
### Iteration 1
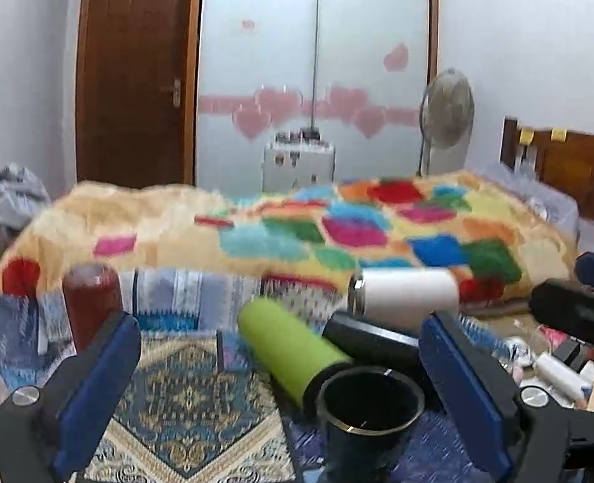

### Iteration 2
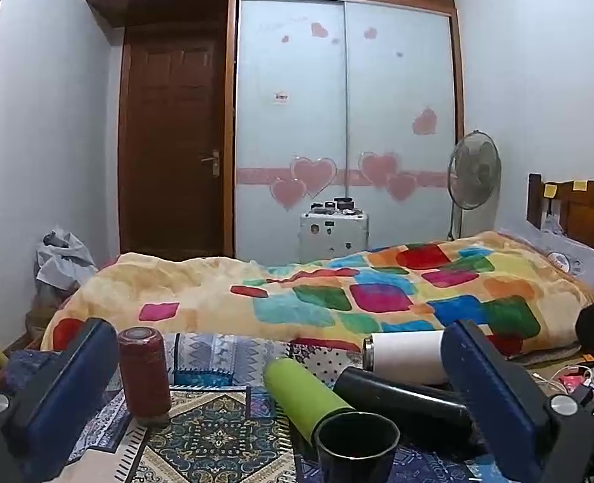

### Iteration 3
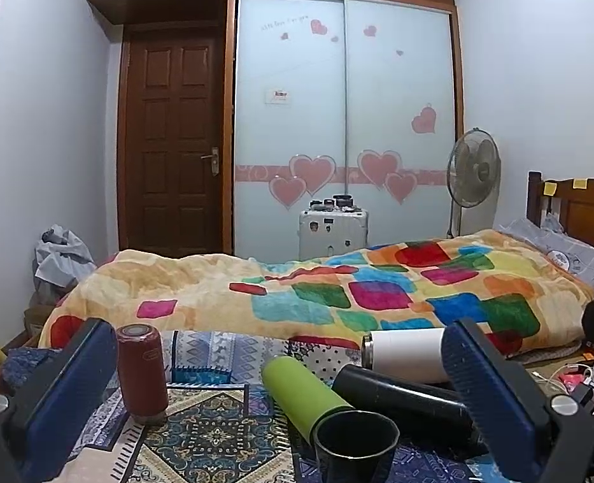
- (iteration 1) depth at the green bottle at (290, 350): 0.371m
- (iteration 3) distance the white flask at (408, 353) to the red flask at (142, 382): 0.350m
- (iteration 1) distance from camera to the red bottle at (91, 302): 0.327m
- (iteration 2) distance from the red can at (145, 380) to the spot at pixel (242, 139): 2.040m
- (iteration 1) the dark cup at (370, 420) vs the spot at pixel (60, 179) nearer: the dark cup at (370, 420)
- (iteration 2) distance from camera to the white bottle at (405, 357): 0.520m
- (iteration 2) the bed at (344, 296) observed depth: 1.017m
